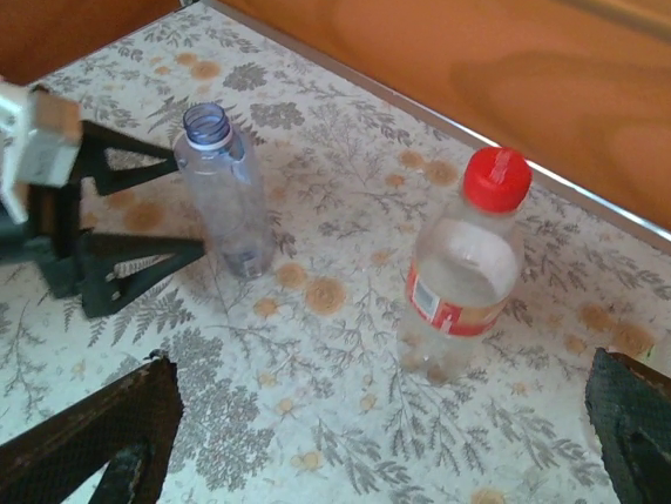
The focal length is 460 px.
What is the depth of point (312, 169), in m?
0.53
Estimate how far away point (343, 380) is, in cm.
39.0
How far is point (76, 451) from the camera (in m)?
0.06
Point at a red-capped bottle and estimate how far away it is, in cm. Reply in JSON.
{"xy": [466, 263], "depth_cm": 24.3}
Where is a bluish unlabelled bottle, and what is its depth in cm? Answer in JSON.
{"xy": [216, 160], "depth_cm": 32.1}
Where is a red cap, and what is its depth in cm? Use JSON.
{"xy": [497, 174], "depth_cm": 20.3}
